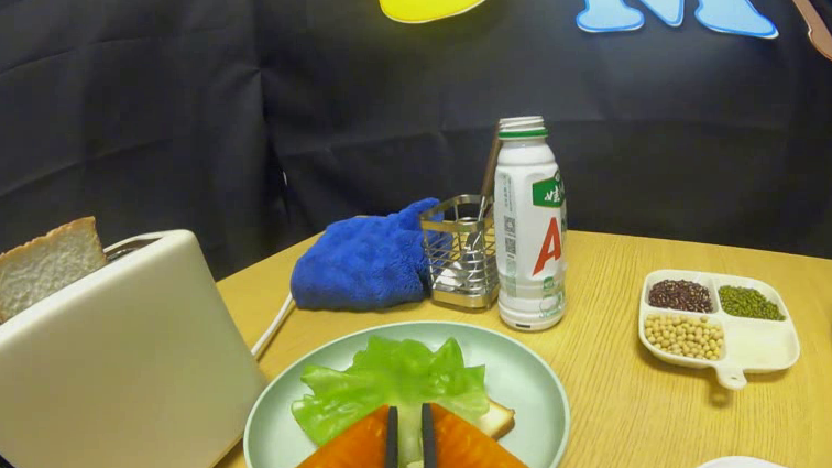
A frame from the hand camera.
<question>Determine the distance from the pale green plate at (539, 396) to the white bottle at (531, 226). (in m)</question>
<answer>0.13 m</answer>
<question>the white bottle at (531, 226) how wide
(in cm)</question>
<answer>5 cm</answer>
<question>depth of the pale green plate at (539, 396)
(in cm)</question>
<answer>20 cm</answer>
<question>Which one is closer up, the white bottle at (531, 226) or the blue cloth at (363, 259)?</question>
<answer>The white bottle</answer>
